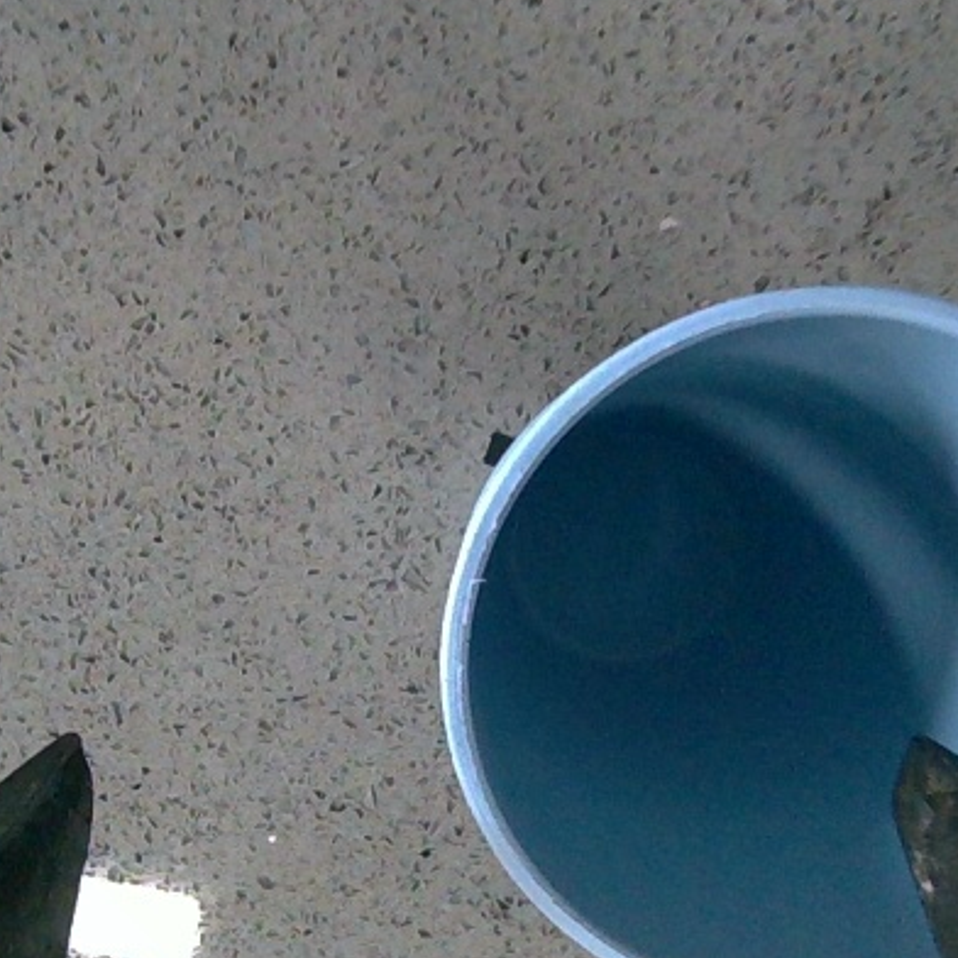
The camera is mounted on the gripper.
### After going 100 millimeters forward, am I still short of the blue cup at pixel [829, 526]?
No.

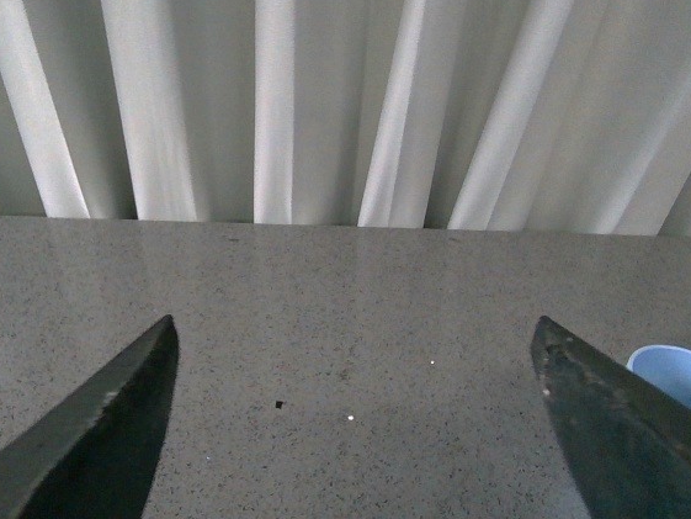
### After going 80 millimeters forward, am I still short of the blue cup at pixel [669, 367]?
Yes.

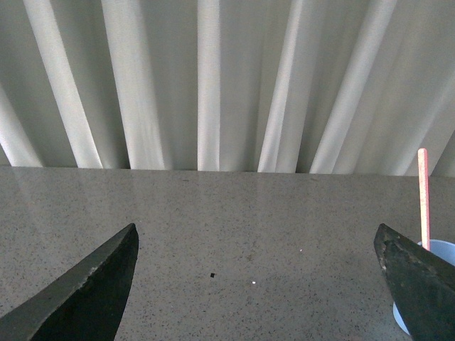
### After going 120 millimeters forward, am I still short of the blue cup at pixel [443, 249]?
Yes.

